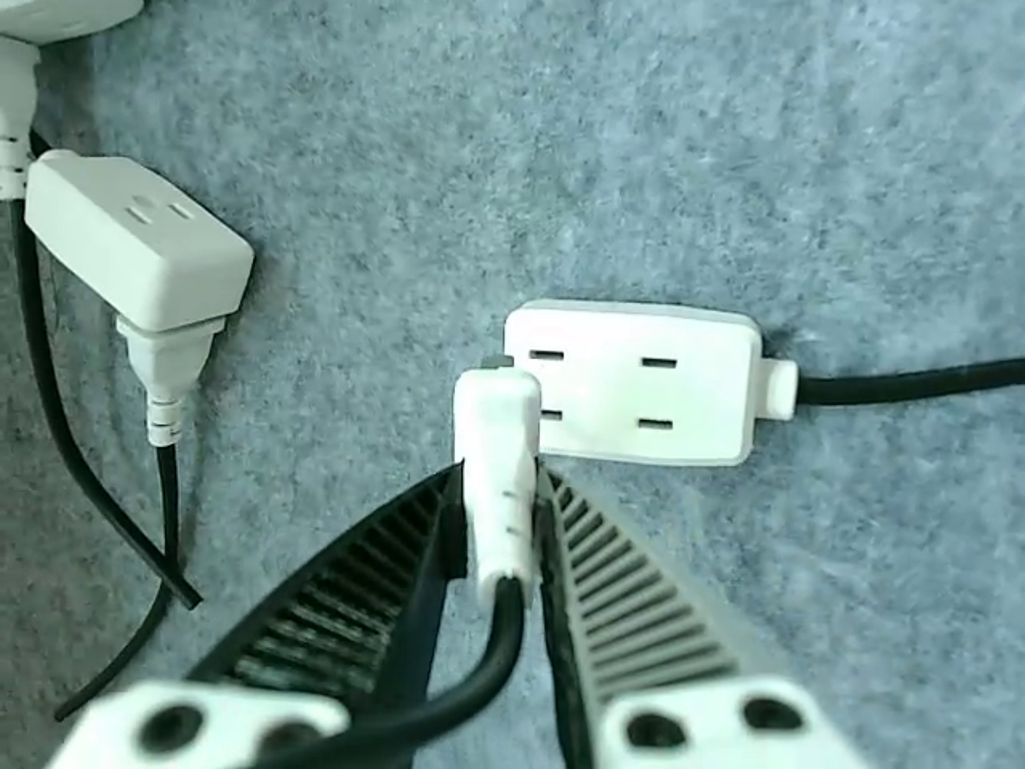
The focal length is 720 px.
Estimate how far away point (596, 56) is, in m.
0.15
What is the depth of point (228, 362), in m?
0.20
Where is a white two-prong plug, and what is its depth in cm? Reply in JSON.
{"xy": [498, 450], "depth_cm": 12.5}
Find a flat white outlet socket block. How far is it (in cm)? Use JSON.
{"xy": [641, 386], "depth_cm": 13.9}
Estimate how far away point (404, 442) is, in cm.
18.4
